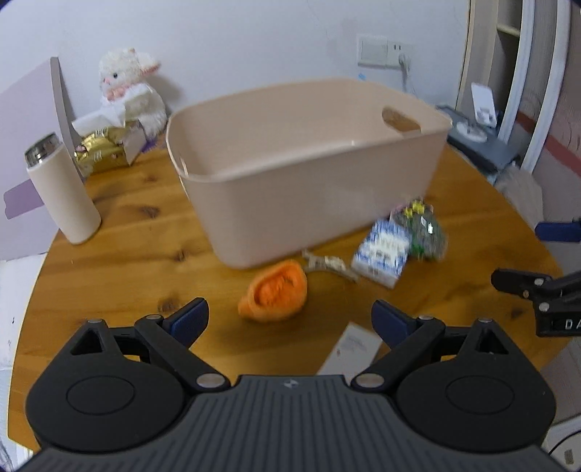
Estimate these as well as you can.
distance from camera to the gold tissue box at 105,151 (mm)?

409mm

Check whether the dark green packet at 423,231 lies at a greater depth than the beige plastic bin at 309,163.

yes

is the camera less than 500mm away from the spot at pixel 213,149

yes

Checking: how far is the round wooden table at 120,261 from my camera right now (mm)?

277mm

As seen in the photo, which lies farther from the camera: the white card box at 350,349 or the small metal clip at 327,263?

the small metal clip

